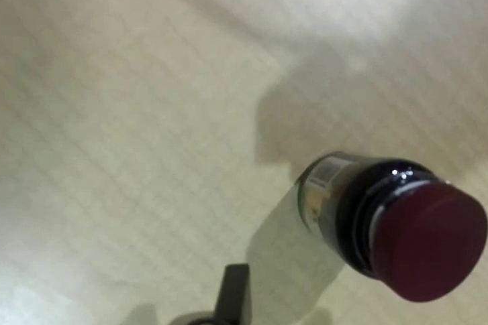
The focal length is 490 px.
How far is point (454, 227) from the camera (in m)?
0.158
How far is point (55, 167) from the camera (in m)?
0.215
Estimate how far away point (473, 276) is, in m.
0.272
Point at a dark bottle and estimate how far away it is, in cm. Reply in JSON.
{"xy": [393, 218], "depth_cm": 15.7}
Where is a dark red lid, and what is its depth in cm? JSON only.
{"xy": [432, 226], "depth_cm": 15.5}
